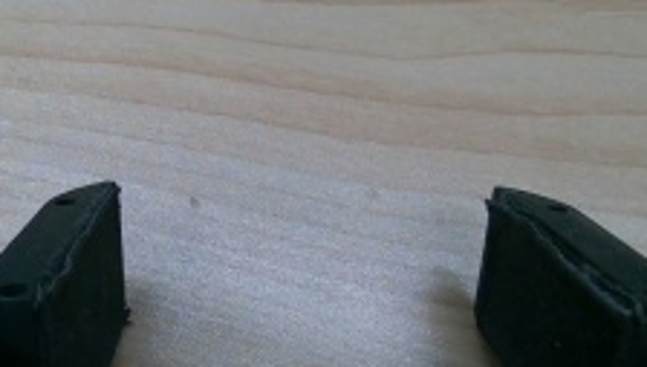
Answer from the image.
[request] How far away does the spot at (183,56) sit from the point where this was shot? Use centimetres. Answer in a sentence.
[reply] The distance between the camera and the spot at (183,56) comes out to 13.4 cm.
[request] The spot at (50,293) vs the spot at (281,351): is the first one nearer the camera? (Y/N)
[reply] Y
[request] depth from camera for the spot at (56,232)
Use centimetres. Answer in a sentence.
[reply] The camera sees the spot at (56,232) at a depth of 7.4 cm.
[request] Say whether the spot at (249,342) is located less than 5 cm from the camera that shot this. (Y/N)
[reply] N
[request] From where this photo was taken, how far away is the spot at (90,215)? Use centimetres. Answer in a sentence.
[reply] From the viewpoint of this photo, the spot at (90,215) is 7.9 cm away.
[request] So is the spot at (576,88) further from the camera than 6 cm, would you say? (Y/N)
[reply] Y
